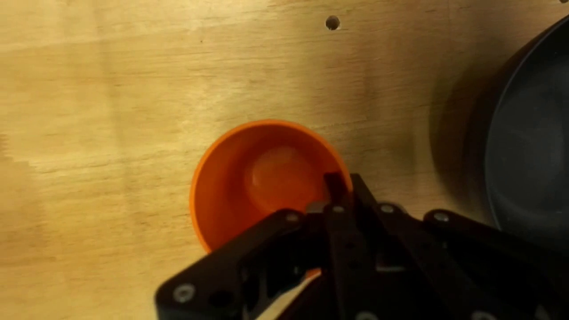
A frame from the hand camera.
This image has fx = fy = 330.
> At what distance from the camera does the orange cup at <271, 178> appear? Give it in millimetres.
215 mm
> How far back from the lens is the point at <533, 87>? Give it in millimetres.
227 mm
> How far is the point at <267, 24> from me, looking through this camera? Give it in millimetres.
226 mm
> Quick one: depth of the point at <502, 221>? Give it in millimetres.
225 mm
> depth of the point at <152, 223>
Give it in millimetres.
238 mm
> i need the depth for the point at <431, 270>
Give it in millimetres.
87 mm
